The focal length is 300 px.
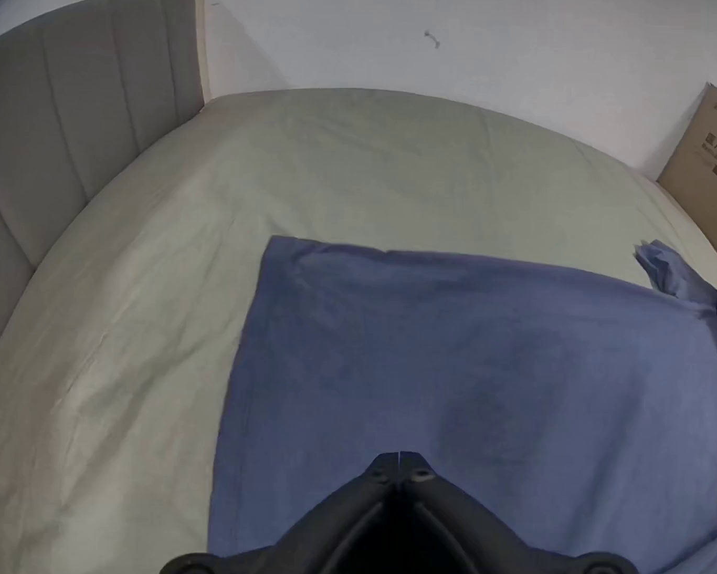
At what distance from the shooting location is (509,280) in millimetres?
236

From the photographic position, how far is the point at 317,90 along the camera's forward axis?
66.7 cm

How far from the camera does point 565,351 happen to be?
0.623 feet

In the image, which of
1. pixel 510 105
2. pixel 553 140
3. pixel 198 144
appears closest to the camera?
pixel 198 144

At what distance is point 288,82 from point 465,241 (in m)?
0.723

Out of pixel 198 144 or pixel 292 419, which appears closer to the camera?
pixel 292 419

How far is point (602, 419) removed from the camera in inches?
5.95

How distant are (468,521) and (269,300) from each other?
0.186 metres

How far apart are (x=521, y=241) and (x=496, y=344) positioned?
0.465ft

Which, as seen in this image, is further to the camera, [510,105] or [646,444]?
[510,105]

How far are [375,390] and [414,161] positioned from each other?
316 millimetres

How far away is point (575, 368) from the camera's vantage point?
0.180 meters

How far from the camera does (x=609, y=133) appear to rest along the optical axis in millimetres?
633

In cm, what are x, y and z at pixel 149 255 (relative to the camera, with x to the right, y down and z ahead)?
(-20.2, -3.7, 24.8)

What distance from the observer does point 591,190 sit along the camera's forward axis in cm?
41.4

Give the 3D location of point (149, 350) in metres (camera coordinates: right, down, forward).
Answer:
(-0.153, 0.039, 0.182)

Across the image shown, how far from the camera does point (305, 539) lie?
0.173 ft

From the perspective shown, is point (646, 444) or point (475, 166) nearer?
point (646, 444)

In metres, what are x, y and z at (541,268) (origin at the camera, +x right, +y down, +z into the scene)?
(0.173, -0.023, 0.251)

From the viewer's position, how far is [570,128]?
66.5 centimetres

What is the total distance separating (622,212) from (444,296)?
453 mm

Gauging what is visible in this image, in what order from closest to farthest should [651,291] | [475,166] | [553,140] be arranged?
[651,291]
[475,166]
[553,140]

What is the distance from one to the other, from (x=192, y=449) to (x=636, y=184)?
1.000 m
